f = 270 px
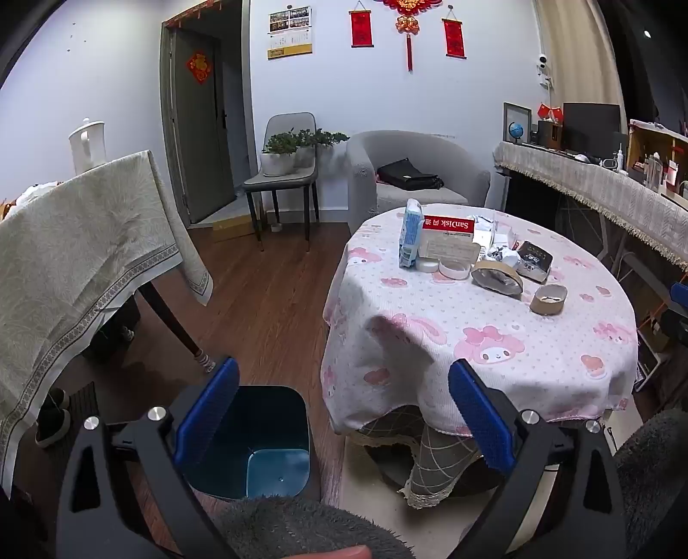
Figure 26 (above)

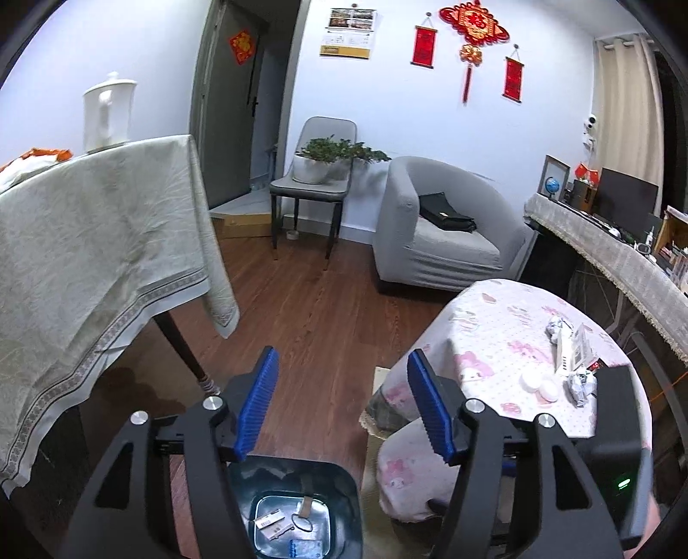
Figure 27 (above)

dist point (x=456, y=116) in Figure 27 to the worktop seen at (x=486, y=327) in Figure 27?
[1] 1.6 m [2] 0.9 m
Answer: 1
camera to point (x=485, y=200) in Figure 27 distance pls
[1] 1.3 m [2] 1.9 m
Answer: 1
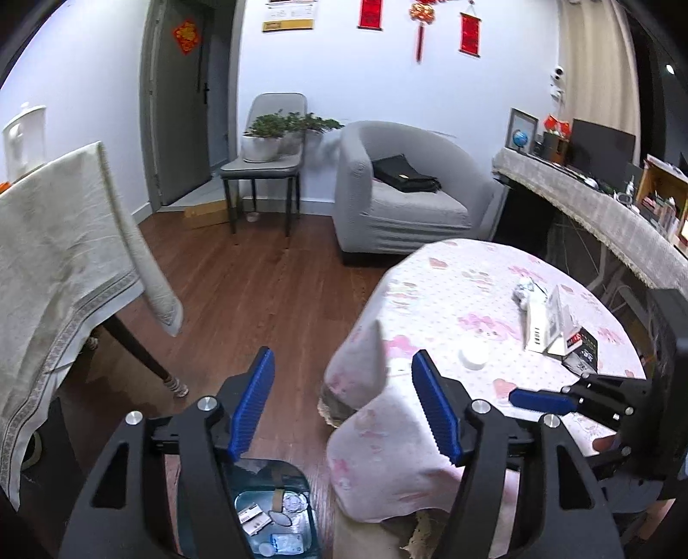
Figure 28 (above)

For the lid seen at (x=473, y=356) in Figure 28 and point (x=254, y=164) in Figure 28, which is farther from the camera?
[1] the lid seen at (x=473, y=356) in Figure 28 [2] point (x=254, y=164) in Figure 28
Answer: 2
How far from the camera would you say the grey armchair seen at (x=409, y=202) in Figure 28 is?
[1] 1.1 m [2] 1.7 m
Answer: 1
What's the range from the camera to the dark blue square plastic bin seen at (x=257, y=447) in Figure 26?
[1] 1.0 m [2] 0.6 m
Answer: 2
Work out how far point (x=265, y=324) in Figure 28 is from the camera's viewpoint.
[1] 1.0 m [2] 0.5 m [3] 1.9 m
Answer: 1
